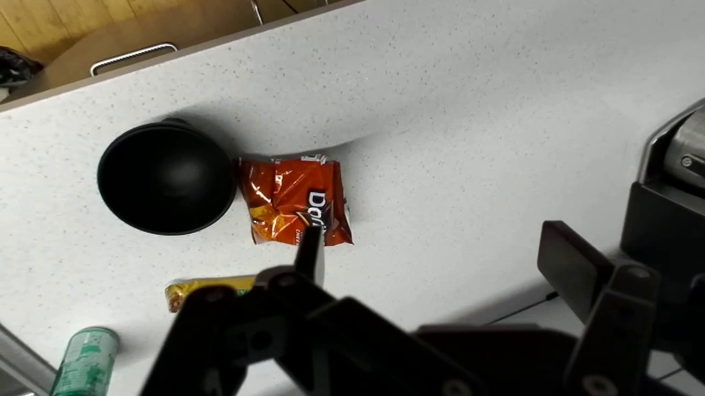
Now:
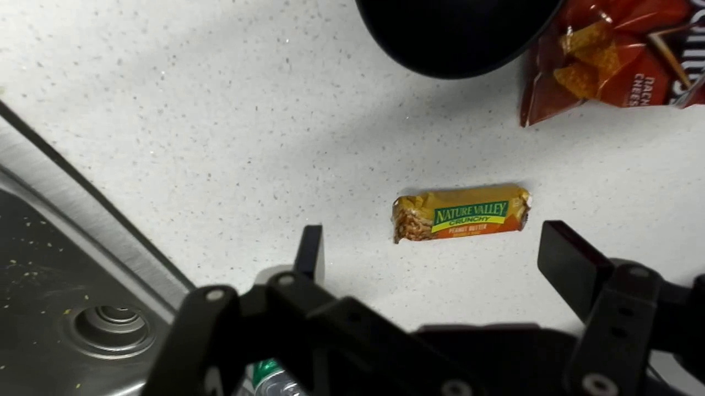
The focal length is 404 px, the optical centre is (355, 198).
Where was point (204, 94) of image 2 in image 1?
[6, 205]
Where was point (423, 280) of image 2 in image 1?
hidden
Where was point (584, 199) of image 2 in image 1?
hidden
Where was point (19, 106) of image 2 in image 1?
out of view
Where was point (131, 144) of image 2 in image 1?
out of view
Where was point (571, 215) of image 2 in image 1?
hidden
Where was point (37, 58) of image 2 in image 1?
out of view
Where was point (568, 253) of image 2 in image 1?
on the gripper
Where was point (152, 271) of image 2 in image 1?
out of view
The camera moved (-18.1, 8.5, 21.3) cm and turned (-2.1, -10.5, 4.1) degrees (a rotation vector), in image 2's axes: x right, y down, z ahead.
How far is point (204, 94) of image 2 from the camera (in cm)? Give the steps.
Same point in image 1: (6, 205)
Lens distortion: small
Without the rotation = (6, 205) rotated by (2.1, 10.5, -4.1) degrees = (120, 210)
Shift in y = 210 - 94 = 116 px
Pixels from centre = 210 - 198 = 12 px
Depth = (focal length * move down - pixels from centre * move ahead) / shift = (404 * 8.5 - 12 * 21.3) / 116 = (3434 - 255.6) / 116 = 3178.4 / 116 = 27.4 cm
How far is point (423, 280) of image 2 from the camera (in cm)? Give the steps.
Same point in image 1: hidden, so can't triangulate
Depth ~ 41.4 cm
